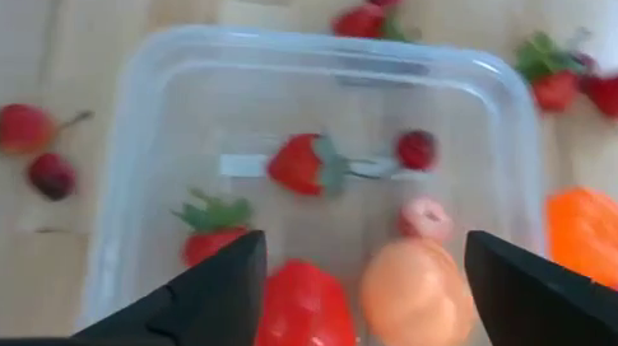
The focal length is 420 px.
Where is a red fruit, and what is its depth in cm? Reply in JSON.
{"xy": [52, 178], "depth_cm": 20.2}
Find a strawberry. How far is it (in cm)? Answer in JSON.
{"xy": [557, 85], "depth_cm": 23.4}
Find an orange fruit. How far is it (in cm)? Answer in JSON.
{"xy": [593, 230], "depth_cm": 20.4}
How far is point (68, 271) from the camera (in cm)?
20.2
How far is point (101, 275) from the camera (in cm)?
20.2
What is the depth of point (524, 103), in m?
0.18
